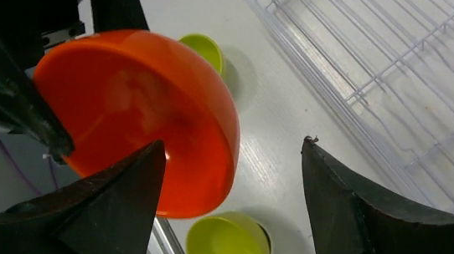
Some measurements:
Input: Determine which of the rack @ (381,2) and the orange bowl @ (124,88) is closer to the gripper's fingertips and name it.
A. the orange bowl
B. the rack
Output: A
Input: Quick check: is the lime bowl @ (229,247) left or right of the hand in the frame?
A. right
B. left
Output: B
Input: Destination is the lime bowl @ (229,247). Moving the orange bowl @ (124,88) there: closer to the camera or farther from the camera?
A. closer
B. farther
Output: B
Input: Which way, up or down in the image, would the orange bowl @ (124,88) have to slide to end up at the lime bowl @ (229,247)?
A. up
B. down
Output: B
